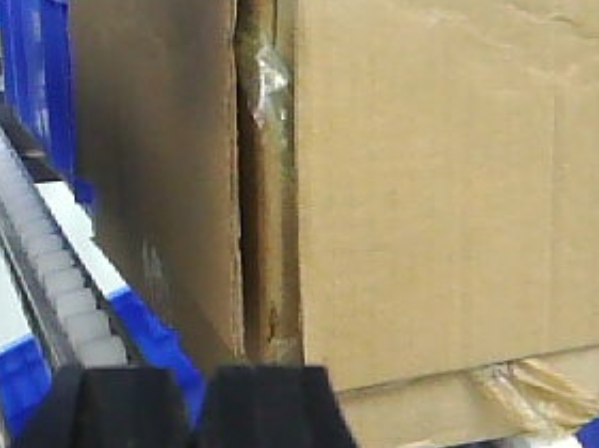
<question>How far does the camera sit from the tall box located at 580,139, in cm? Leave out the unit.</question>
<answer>39.8</answer>
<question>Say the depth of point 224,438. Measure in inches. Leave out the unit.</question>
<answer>3.8</answer>
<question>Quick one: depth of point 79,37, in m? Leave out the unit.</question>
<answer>0.538</answer>
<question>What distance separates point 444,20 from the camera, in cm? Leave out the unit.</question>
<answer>36.0</answer>
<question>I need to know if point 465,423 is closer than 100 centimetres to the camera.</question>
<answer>yes</answer>
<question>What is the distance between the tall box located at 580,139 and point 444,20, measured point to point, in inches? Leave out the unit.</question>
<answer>3.0</answer>
